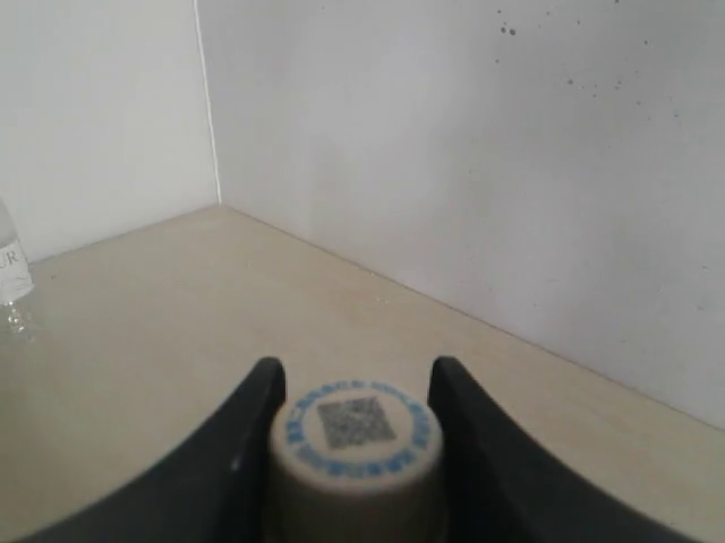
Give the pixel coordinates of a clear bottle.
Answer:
(9, 272)

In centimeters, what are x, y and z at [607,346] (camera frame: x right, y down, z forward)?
(24.8, 10.0, 56.4)

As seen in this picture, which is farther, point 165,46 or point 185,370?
point 165,46

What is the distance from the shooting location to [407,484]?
89 millimetres

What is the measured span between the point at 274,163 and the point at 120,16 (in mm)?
282

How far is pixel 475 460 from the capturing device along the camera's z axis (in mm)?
84

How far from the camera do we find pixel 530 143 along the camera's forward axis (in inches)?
21.41

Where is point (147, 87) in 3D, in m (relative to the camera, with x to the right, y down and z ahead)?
(-0.313, -0.236, 0.827)

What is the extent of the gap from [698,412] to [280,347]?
1.337 ft

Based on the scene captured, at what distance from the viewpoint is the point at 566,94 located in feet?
1.65

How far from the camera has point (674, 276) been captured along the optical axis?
1.623 feet

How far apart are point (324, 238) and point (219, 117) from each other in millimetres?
275

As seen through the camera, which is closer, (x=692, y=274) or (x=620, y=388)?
(x=692, y=274)

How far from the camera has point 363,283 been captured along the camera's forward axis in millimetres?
727

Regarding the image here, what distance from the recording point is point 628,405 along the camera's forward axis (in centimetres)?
52.2

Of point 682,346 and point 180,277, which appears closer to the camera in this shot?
point 682,346

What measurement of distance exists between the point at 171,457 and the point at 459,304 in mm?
623

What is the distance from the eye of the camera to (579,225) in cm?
53.9
